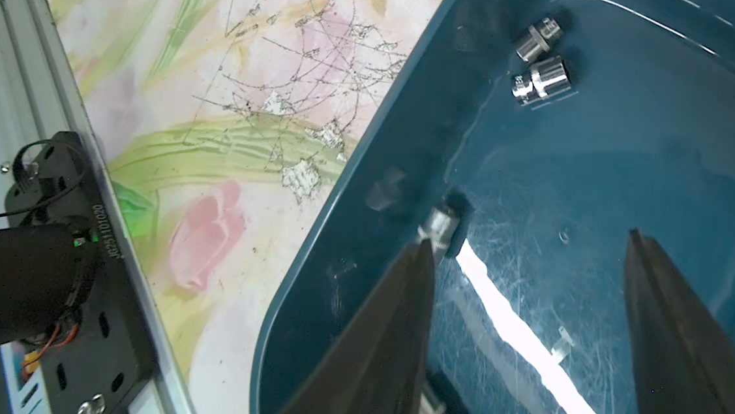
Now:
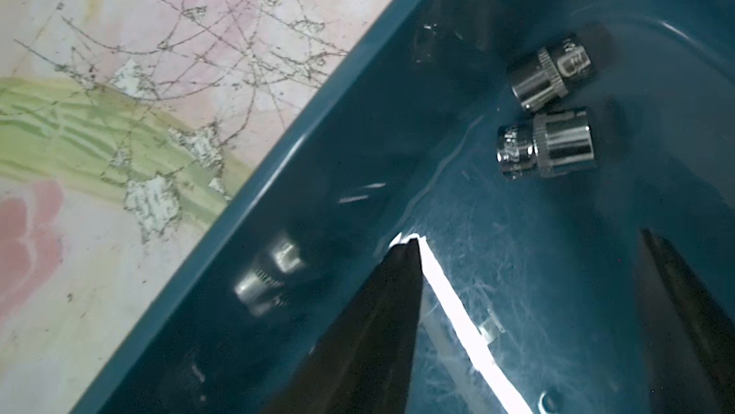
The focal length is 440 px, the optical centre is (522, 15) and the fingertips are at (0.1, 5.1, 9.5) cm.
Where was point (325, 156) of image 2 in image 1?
[405, 117]
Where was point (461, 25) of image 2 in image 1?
[481, 22]
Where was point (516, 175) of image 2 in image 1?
[527, 102]
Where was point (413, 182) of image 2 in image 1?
[464, 121]
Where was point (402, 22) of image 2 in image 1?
[437, 29]
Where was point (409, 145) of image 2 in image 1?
[458, 99]
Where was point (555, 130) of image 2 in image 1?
[544, 71]
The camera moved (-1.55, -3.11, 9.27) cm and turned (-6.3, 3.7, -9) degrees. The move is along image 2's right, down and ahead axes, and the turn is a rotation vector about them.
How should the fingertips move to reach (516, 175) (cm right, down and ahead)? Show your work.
Match in image 1: (527, 102)
Lens distortion: small
Without the rotation = (527, 102) rotated by (6.3, -3.7, 9) degrees = (489, 50)
Shift in y = 50 - 175 = -125 px
Pixels from centre = 50 - 15 = 35 px
Depth = (focal length × move down - pixels from centre × move ahead) / shift = (440 × (-3.11) - 35 × 9.27) / (-125) = (-1368.4 - 324.45) / (-125) = -1692.85 / (-125) = 13.5 cm
Right of the camera ≈ -0.2 cm
Down from the camera ≈ 4.6 cm
Offset = (right, down, depth) - fingertips = (-0.2, 4.6, 13.5) - (0.1, 5.1, 9.5) = (-0.3, -0.5, 4.0) cm
Between the fingers? no
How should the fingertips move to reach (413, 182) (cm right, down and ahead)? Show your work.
Match in image 1: (464, 121)
Lens distortion: small
Without the rotation = (464, 121) rotated by (6.3, -3.7, 9) degrees = (424, 60)
Shift in y = 60 - 182 = -122 px
Pixels from centre = 60 - 15 = 45 px
Depth = (focal length × move down - pixels from centre × move ahead) / shift = (440 × (-3.11) - 45 × 9.27) / (-122) = (-1368.4 - 417.15) / (-122) = -1785.55 / (-122) = 14.6 cm
Right of the camera ≈ -3.7 cm
Down from the camera ≈ 5.2 cm
Offset = (right, down, depth) - fingertips = (-3.7, 5.2, 14.6) - (0.1, 5.1, 9.5) = (-3.8, 0.1, 5.1) cm
Between the fingers? no
